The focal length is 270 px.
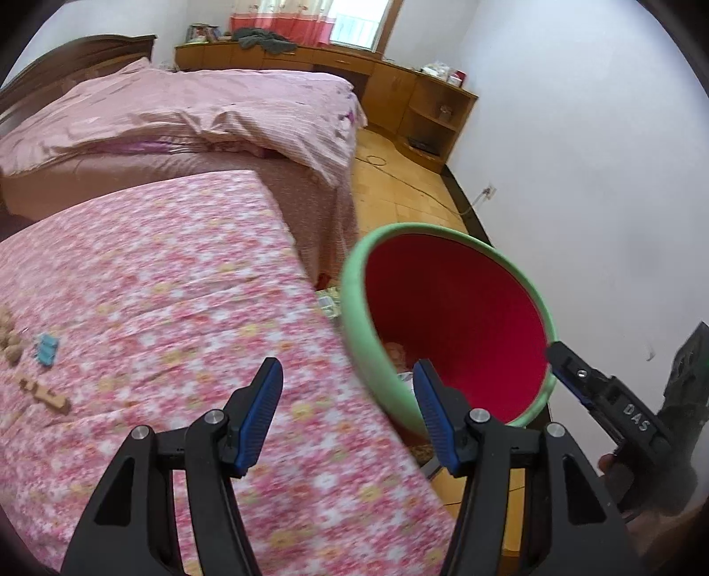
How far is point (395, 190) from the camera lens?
168.3 cm

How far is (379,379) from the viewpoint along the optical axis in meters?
0.177

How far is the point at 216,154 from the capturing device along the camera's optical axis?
0.561 meters

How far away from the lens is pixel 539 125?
94.8cm

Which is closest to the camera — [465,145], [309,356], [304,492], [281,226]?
[304,492]

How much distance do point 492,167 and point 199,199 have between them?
65.78 inches

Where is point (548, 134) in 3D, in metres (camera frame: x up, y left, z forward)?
(0.770, -0.960, 0.893)

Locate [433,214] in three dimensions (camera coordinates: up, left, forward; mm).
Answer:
(494, -515, 1613)

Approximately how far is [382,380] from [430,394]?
0.284 feet

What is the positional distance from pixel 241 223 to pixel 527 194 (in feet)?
4.408

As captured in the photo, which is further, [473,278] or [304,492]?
[473,278]

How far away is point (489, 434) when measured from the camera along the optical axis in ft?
0.212

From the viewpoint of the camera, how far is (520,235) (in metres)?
1.112

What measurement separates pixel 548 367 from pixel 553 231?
996 mm

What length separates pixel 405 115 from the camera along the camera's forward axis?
2.107 meters

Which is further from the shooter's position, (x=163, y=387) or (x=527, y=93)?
(x=527, y=93)

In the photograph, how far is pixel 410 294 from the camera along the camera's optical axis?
372 mm

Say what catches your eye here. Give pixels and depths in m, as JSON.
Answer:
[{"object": "flowered pink table cloth", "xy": [155, 288], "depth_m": 0.184}]
